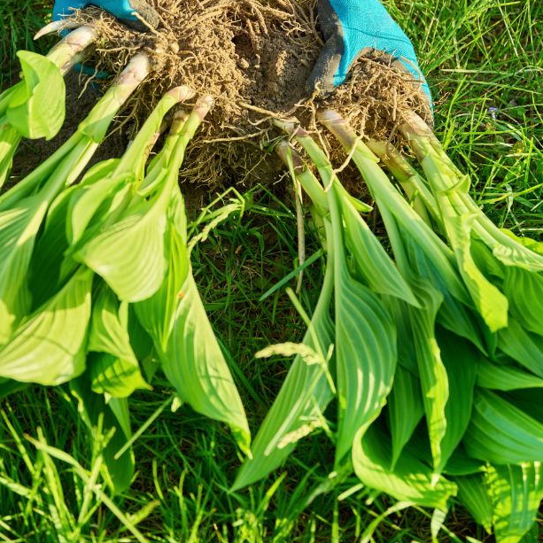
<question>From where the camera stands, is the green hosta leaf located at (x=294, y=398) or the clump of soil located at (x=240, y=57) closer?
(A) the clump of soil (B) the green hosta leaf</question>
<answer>(B)</answer>
